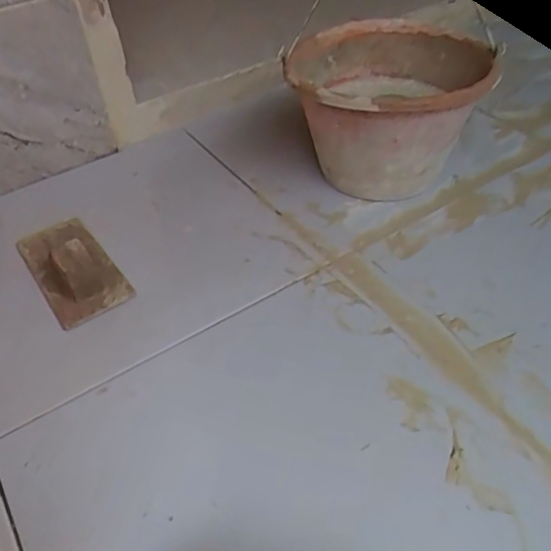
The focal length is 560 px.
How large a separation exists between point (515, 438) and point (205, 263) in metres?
0.39

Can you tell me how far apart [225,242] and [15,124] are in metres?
0.32

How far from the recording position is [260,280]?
2.069ft

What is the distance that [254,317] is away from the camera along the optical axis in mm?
592

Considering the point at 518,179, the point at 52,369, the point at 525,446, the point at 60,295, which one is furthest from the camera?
the point at 518,179

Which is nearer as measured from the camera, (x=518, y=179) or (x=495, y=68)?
(x=495, y=68)

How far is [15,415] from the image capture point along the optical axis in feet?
1.72

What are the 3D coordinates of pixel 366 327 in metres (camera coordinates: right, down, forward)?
(0.094, 0.054, 0.575)

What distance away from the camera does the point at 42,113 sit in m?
0.75

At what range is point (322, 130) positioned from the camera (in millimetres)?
688

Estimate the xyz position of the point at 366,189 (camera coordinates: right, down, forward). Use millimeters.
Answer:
(114, -107, 698)

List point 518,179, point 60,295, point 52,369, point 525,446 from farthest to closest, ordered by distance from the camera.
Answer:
point 518,179 > point 60,295 > point 52,369 > point 525,446

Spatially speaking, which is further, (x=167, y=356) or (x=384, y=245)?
(x=384, y=245)

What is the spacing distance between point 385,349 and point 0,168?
568 millimetres

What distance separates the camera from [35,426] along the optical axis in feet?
1.69

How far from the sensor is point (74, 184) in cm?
79.6

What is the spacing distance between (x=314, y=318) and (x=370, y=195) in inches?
8.04

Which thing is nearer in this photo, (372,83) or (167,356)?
(167,356)

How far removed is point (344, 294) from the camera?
24.06 inches

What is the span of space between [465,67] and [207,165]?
1.228ft

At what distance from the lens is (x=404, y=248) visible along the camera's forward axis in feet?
2.11

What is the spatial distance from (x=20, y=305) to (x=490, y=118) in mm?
679

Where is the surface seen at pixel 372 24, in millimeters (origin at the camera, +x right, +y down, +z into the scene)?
(123, -320, 710)
